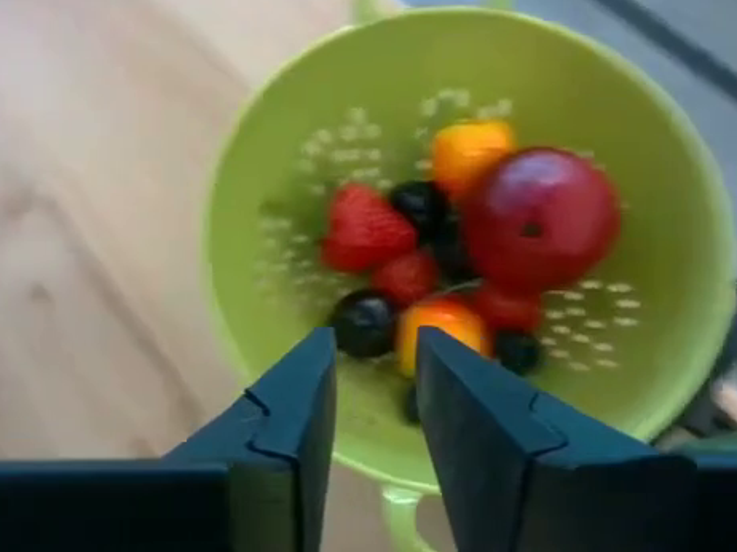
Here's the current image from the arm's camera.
> Suppose the larger round red fruit at (539, 212) and a cup placed at the exact middle of the image trade positions. Which way does the cup travel, right or left?
Right
> Trimming the image from the bottom edge upward, which of the strawberry at (369, 236) or the lime-green colander at (429, 67) stays visible longer?
The lime-green colander
> In image coordinates where y increases downward, which object has the smaller y value: the larger round red fruit at (539, 212) or the blueberry at (362, 319)?
The larger round red fruit
> Would it be a mistake to say the blueberry at (362, 319) is bigger than the larger round red fruit at (539, 212)?
Yes
> Suppose the image is cut in two down the middle and only the left piece is saved. Is the larger round red fruit at (539, 212) in the saved piece?
No
